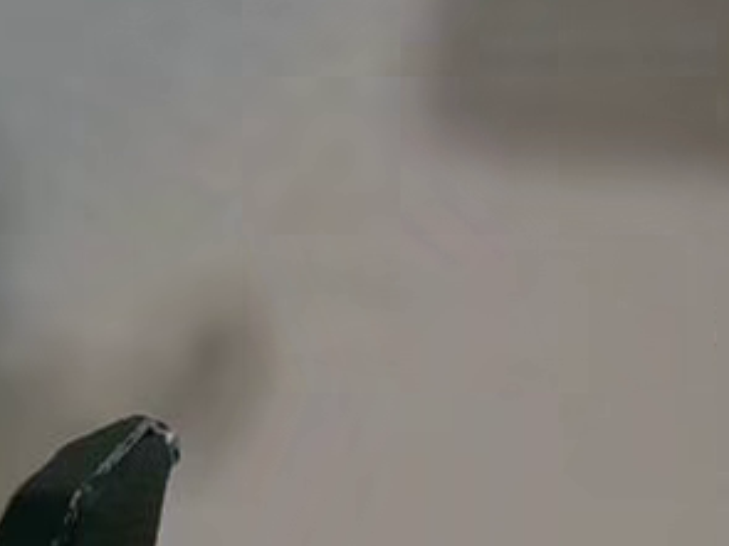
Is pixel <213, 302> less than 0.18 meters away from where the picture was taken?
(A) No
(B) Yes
A
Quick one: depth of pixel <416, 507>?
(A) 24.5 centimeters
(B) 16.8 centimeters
A
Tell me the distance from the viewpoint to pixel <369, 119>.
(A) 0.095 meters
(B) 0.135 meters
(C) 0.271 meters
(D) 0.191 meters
C
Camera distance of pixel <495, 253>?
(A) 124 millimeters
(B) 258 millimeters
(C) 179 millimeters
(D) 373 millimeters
B
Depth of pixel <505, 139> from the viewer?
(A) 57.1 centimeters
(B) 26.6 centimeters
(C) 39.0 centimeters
B
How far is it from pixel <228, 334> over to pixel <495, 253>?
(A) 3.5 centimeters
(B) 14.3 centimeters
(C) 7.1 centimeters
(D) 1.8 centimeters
C
